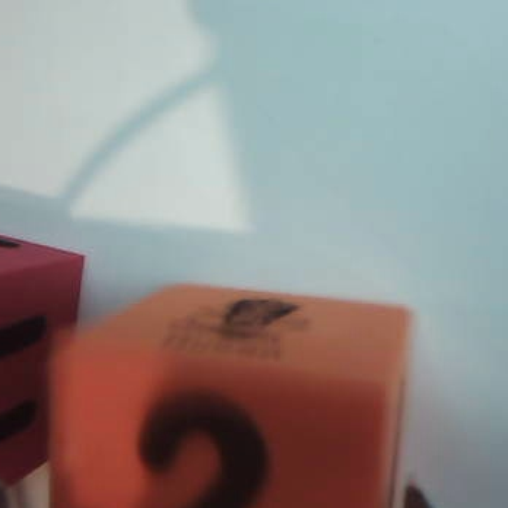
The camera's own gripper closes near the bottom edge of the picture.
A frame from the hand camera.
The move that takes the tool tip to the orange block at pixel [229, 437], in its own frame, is 0.004 m right, 0.010 m up and 0.003 m forward.
